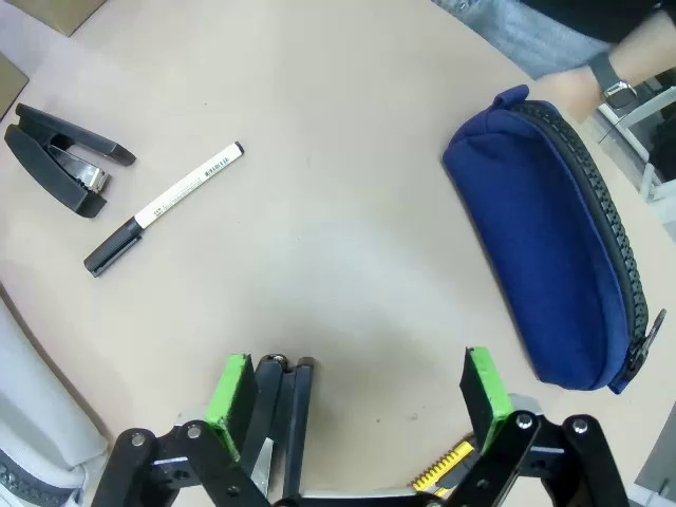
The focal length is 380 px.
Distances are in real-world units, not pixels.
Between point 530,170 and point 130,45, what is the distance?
330mm

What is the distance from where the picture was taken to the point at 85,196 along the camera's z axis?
21.8cm

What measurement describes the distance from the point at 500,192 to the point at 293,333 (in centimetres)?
17.1

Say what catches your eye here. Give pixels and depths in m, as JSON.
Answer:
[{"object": "tan table", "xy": [350, 158], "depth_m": 0.269}, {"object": "navy zip pouch", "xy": [539, 233], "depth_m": 0.228}]

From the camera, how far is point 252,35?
0.271m

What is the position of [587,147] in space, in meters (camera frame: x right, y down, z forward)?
(0.241, -0.109, 0.304)

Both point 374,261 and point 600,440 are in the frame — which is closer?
point 600,440

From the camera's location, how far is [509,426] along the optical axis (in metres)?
0.087

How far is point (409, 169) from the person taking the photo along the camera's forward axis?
0.274 metres

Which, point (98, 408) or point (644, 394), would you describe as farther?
point (644, 394)

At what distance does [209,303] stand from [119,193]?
0.106 meters

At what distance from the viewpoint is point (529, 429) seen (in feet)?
0.275

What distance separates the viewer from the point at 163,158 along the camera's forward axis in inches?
9.87

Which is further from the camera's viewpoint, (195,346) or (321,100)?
(321,100)

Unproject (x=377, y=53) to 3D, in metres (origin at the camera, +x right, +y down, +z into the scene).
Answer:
(0.032, -0.171, 0.284)

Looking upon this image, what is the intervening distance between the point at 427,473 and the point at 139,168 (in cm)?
30.7

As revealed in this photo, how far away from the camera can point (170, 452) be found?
0.084m

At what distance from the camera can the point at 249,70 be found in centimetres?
26.7
